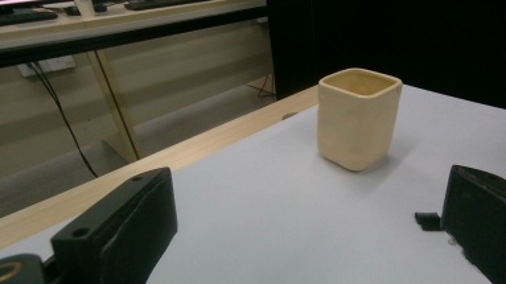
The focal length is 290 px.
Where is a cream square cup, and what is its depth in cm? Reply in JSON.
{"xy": [342, 136], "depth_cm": 35.6}
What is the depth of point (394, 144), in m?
0.436
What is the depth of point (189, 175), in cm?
39.2
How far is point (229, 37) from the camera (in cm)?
160.1
